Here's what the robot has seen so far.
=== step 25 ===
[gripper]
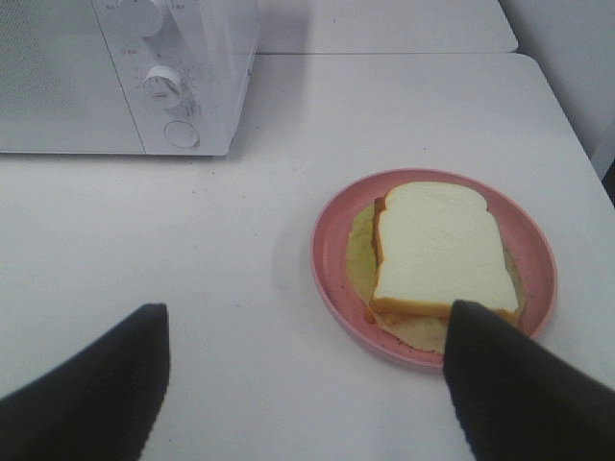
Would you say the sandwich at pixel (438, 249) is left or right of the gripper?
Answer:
Right
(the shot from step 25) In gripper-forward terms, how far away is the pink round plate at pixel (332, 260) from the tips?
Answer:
29.4 cm
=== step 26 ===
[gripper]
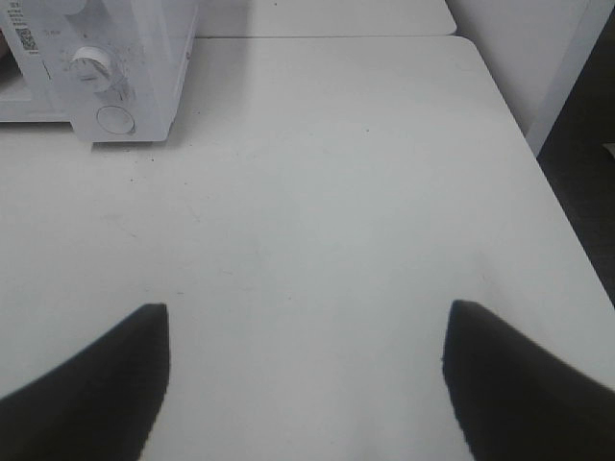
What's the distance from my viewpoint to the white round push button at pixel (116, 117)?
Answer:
49.0 cm
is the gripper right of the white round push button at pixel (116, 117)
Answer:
Yep
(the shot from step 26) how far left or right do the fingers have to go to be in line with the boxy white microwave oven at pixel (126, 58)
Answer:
15.8 cm left
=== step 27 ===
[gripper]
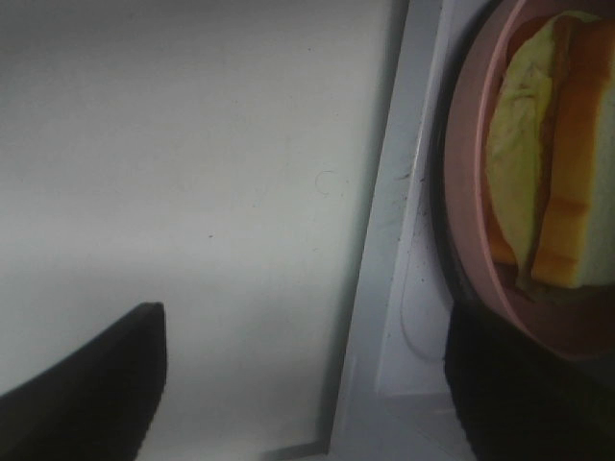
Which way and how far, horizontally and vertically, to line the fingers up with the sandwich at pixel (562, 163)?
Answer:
12.1 cm right and 1.3 cm up
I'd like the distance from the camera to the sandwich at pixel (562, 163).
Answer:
22.6 cm
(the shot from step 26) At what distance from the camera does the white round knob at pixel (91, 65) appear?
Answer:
42.7 cm
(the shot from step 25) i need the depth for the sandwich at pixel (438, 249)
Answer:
39.5 cm
